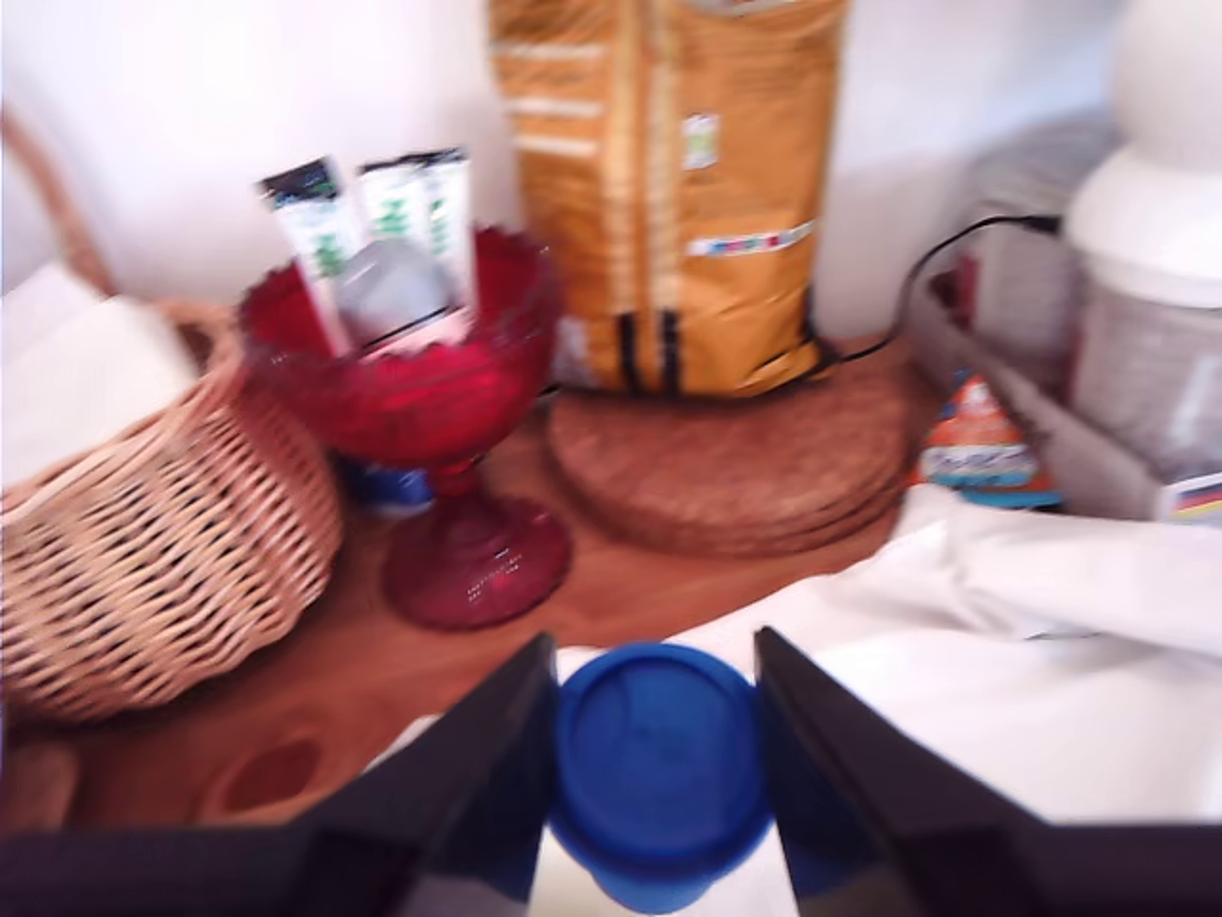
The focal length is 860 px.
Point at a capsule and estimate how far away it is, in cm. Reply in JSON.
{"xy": [653, 767], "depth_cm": 11.8}
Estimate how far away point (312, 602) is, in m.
0.455
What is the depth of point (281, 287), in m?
0.413
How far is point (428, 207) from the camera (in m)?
0.397
